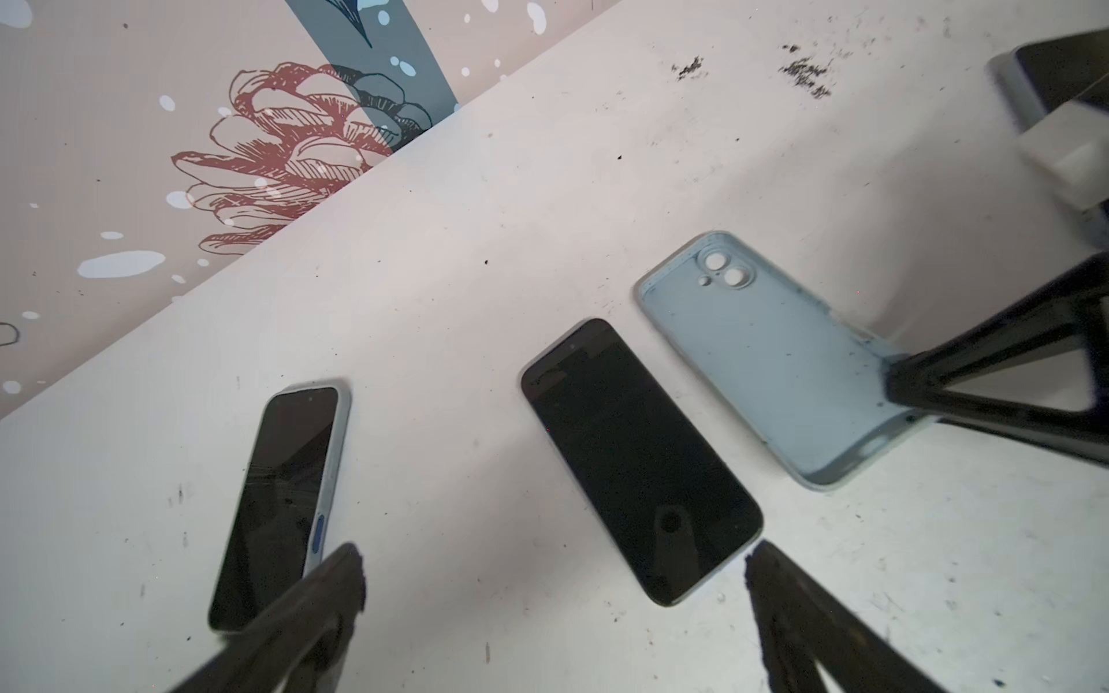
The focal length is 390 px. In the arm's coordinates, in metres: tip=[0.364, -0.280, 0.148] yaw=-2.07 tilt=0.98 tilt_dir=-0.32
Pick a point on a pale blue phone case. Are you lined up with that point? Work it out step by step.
Pale blue phone case: at (795, 369)
Spot straight below the gripper: (614, 560)
Gap right in the image ≈ 0.113 m
Gap up in the image ≈ 0.090 m
Image right, in the arm's axes = (cos(yaw), sin(yaw)) = (cos(-2.07), sin(-2.07)) = (-0.479, -0.878)
Image up, in the arm's axes = (-sin(yaw), cos(yaw)) = (0.878, -0.479)
Move = gap right × image right + gap up × image up = 0.113 × (-0.479, -0.878) + 0.090 × (0.878, -0.479) = (0.025, -0.142) m
Goal = tip + move = (0.364, -0.280) + (0.025, -0.142) = (0.389, -0.422) m
Distance to move = √(0.025² + (-0.142)²) = 0.144 m
Lined up (within 0.02 m)? 0.144 ≥ 0.02, so no
